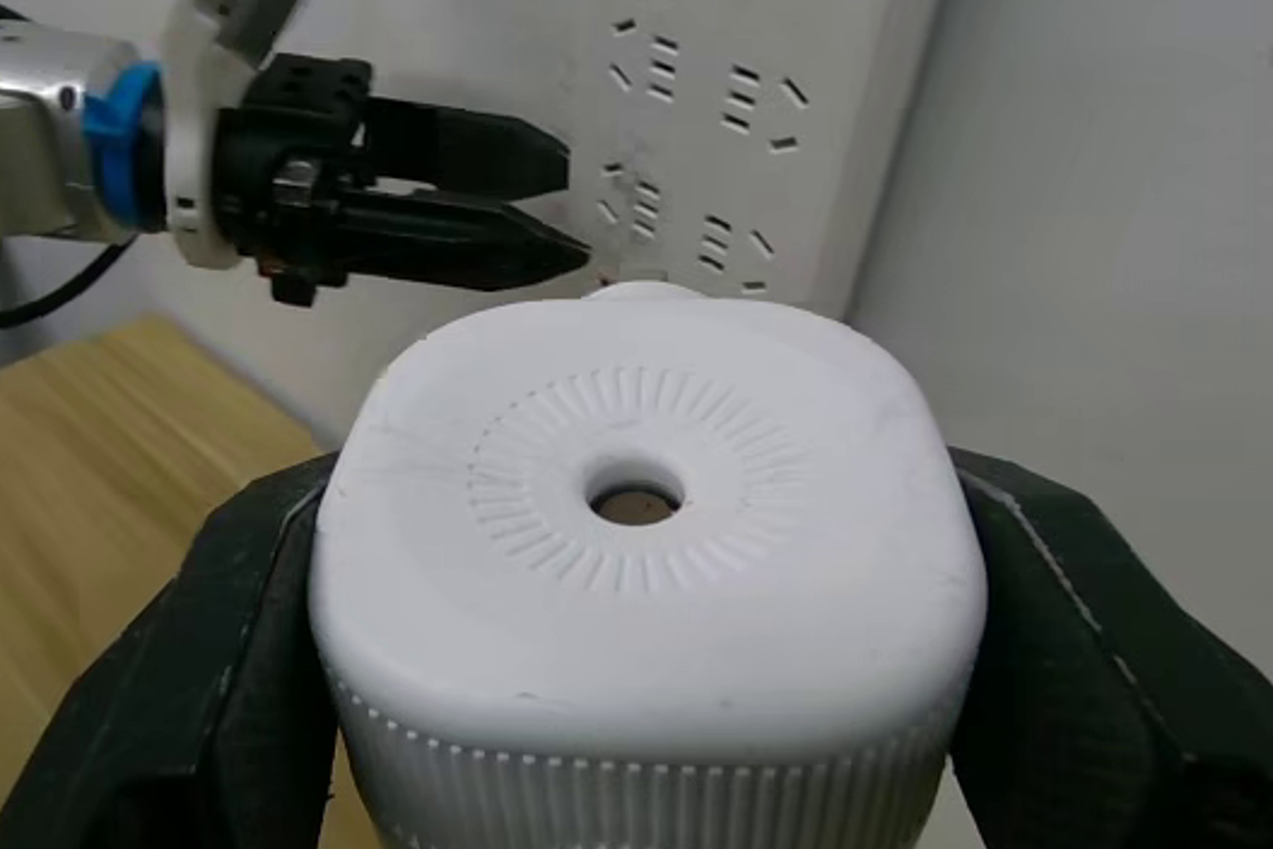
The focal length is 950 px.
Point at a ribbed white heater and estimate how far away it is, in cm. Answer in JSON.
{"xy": [652, 734], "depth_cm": 6.2}
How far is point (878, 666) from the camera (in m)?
0.064
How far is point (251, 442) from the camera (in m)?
0.545
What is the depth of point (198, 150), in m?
0.256
